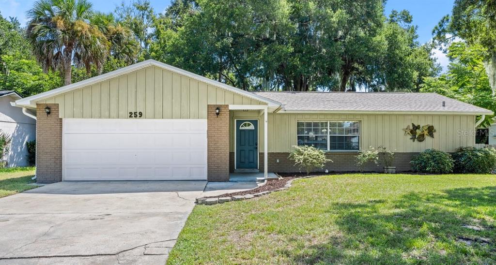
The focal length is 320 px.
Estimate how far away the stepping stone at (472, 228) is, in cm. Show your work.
Endpoints: (462, 226), (483, 229)
True span ≈ 29.8 cm
Span in pixels = √((483 - 462)² + (229 - 226)²) = 21 px
Distance from the camera = focal length · true span / span in pixels = 320 · 29.8 / 21 = 454.1 cm
